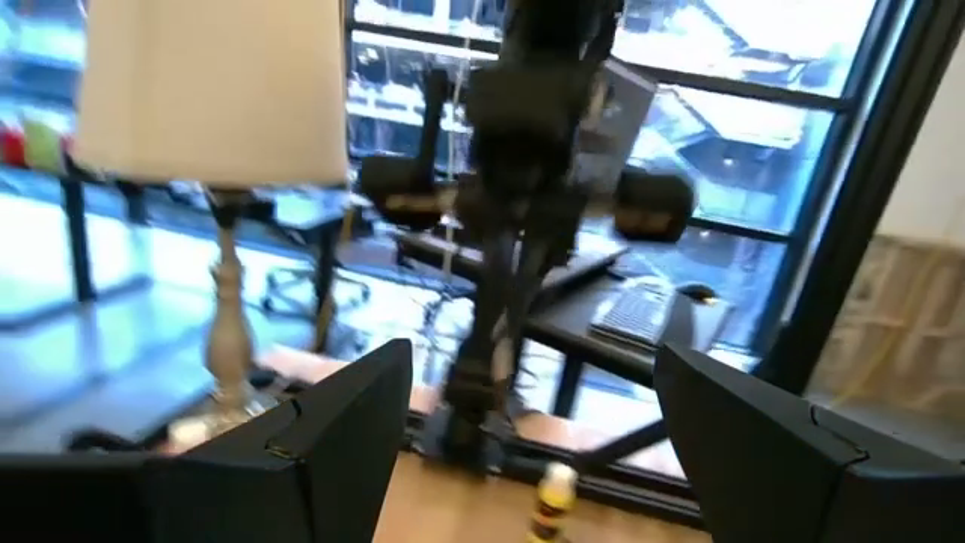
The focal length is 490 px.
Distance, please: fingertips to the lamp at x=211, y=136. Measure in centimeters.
Around 41.9 cm, I'd say.
